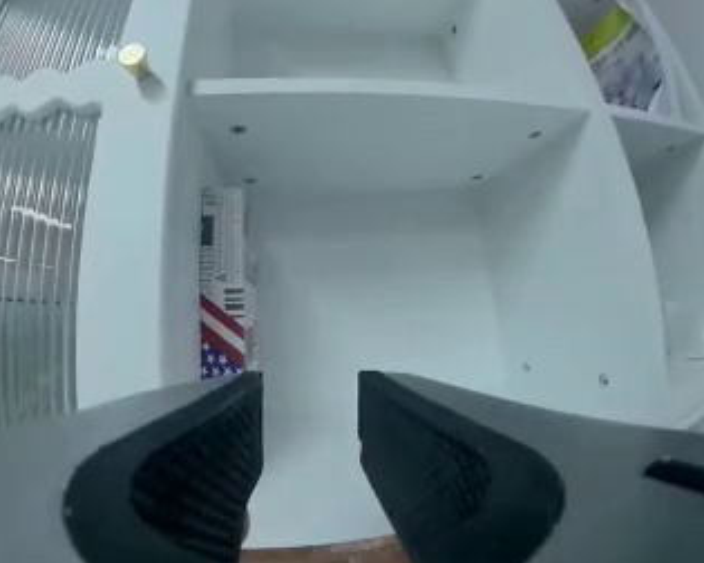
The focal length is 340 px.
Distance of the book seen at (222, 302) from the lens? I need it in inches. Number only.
10.5
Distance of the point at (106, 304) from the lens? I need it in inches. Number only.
6.7
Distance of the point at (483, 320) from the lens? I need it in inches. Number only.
19.6
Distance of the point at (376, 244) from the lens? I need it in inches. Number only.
18.6
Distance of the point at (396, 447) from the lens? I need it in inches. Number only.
3.7
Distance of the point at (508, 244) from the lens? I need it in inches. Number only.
18.1
